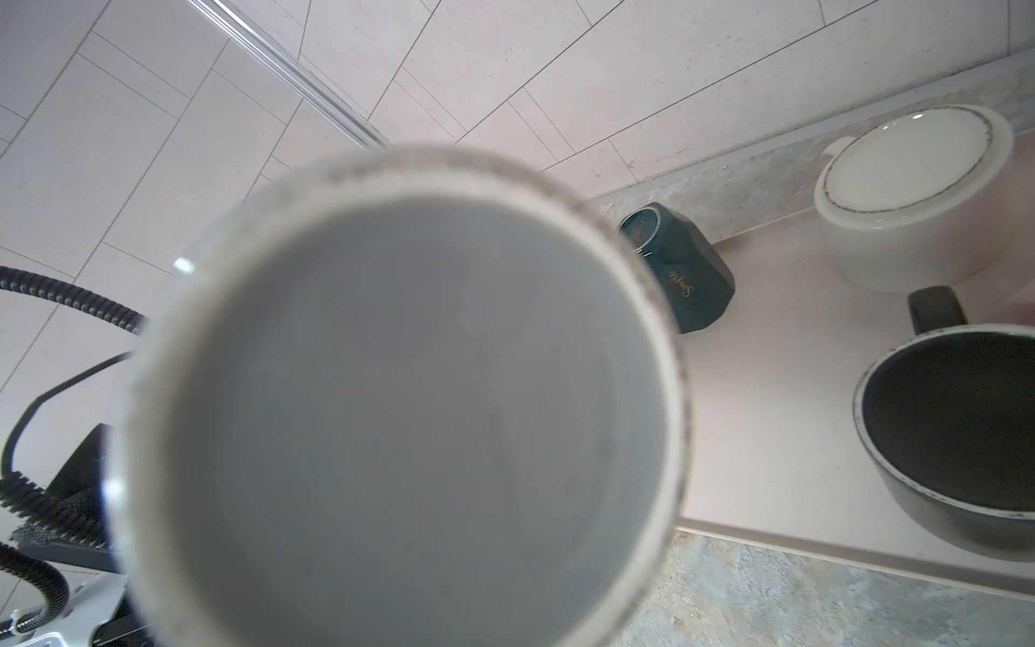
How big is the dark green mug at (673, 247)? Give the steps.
Physical size ≈ 13.2 cm
Edges: (648, 204), (716, 319)
Size in the image = √((716 - 648)² + (319 - 204)²) = 134 px
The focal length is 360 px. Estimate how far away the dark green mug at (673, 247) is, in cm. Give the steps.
Depth = focal length × physical size / size in the image = 360 × 13.2 / 134 = 35.5 cm
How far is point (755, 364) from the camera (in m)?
0.323
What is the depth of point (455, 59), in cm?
50.5
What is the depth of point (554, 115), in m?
0.510
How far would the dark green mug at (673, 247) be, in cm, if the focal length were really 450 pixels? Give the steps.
Depth = focal length × physical size / size in the image = 450 × 13.2 / 134 = 44.3 cm
